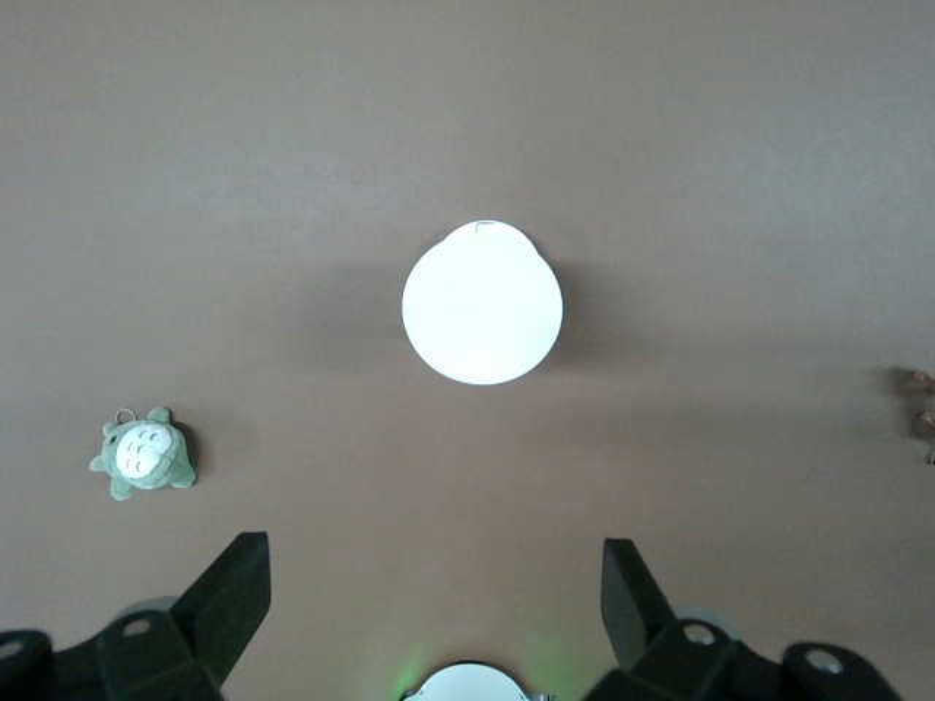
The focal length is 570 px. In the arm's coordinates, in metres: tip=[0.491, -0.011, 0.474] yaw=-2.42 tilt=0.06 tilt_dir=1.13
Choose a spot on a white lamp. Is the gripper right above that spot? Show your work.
White lamp: pixel (482, 303)
Spot straight below the gripper: (488, 364)
Error right in the picture ≈ 0.004 m
Error up in the picture ≈ 0.073 m
Picture right, in the arm's axes = (cos(yaw), sin(yaw)) = (cos(-2.42), sin(-2.42)) = (-0.751, -0.661)
Picture up, in the arm's axes = (-sin(yaw), cos(yaw)) = (0.661, -0.751)
Move = error right × picture right + error up × picture up = 0.004 × (-0.751, -0.661) + 0.073 × (0.661, -0.751) = (0.045, -0.057) m
Target = tip + move = (0.491, -0.011) + (0.045, -0.057) = (0.536, -0.068) m
Length of the move = √(0.045² + (-0.057)²) = 0.073 m
Lined up (within 0.02 m)? 0.073 ≥ 0.02, so no
